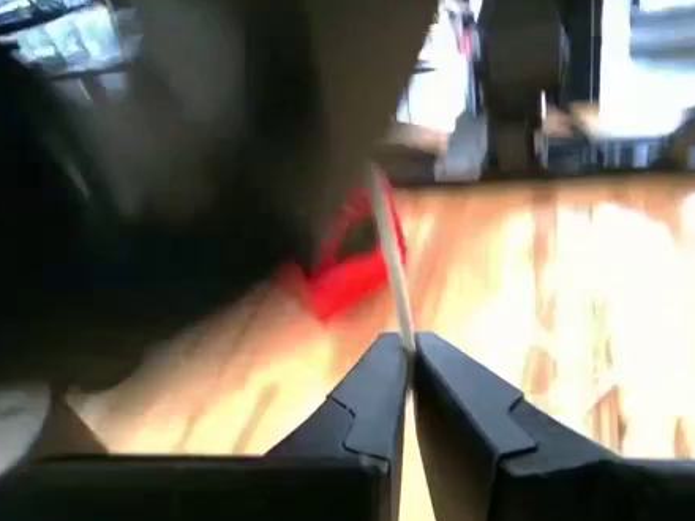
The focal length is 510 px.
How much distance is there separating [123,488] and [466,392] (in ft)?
0.170

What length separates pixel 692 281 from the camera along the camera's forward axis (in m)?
0.382

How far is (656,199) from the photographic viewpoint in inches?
18.70

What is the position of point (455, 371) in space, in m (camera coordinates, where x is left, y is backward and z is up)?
(-0.018, -0.083, -0.018)

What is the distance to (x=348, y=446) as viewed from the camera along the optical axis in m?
0.060

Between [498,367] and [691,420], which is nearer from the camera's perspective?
[691,420]

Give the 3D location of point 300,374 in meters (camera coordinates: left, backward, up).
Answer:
(0.037, -0.407, -0.092)

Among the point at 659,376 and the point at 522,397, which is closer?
the point at 522,397

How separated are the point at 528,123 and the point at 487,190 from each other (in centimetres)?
8.0

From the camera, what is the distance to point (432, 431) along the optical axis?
8.5cm

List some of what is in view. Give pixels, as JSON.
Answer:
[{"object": "white cord", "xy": [392, 270]}]

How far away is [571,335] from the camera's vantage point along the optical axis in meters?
0.369

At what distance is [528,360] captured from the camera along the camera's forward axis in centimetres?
36.1

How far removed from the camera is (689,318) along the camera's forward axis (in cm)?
35.6

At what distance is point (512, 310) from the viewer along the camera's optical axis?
40.4 cm

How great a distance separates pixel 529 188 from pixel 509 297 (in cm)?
17.8

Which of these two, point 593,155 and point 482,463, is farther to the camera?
point 593,155

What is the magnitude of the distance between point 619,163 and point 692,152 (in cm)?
6.4
